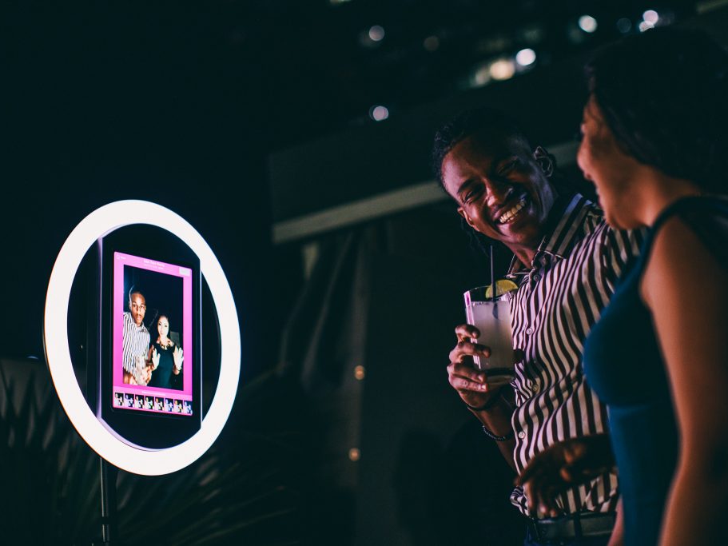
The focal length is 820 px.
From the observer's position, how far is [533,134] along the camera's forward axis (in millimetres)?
3103

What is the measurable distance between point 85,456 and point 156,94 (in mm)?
1413

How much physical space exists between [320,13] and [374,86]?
801 mm

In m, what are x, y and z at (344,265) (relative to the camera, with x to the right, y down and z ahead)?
(-0.08, -0.03, 3.40)

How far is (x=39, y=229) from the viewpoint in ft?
7.89

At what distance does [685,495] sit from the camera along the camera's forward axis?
0.79 m

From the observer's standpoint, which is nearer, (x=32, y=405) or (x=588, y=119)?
(x=588, y=119)

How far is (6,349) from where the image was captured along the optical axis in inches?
87.3

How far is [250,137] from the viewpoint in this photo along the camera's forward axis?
3459 millimetres

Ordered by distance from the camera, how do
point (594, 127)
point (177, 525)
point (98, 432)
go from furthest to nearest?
point (177, 525), point (98, 432), point (594, 127)

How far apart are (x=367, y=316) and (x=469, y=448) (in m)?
0.90

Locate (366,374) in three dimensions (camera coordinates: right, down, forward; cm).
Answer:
(1, 39, 315)

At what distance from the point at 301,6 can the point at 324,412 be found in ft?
6.65

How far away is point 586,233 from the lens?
1.49 m

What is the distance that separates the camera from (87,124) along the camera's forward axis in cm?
268

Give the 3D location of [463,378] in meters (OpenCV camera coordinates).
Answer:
(0.17, 0.18, 1.43)

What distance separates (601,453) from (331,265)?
252 centimetres

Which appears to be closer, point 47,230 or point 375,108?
point 47,230

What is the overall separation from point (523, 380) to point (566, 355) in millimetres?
126

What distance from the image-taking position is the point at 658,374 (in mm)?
886

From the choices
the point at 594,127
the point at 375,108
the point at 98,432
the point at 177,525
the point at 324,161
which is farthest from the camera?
the point at 375,108

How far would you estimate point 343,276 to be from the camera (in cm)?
339

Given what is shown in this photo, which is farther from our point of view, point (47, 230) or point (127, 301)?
point (47, 230)
